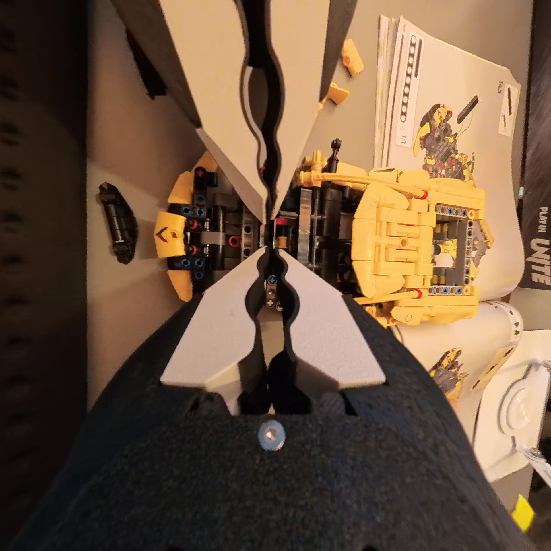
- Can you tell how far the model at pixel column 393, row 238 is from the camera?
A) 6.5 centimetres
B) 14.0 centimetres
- B) 14.0 centimetres
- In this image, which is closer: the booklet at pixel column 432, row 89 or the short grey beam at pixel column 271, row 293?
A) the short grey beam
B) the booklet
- A) the short grey beam
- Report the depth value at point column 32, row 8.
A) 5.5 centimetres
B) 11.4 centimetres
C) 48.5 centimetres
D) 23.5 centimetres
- B) 11.4 centimetres
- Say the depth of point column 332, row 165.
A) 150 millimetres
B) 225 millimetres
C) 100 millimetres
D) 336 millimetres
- A) 150 millimetres
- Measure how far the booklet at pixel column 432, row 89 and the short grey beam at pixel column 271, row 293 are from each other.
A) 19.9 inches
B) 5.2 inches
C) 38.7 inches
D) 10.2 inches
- D) 10.2 inches
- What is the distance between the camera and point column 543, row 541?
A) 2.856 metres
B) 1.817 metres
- B) 1.817 metres
